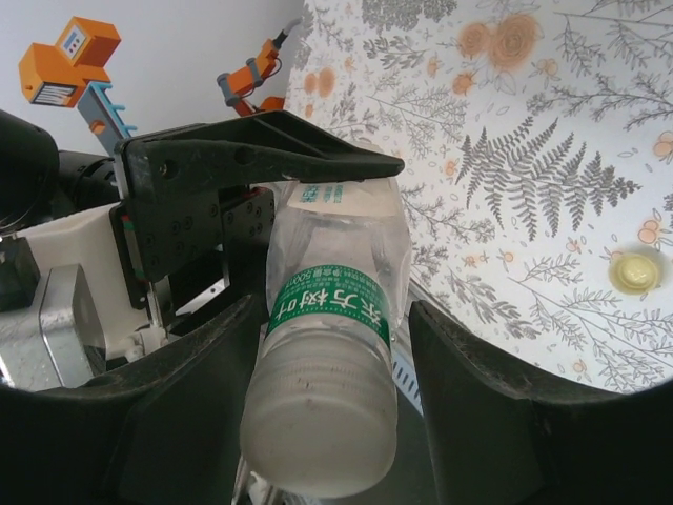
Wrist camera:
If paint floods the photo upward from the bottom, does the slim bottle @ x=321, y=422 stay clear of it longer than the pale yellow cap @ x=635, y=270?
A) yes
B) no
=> B
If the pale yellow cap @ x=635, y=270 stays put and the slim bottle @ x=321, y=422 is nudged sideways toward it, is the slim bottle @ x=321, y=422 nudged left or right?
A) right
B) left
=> A
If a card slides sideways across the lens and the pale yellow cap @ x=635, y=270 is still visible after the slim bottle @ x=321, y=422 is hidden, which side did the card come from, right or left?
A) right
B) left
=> B
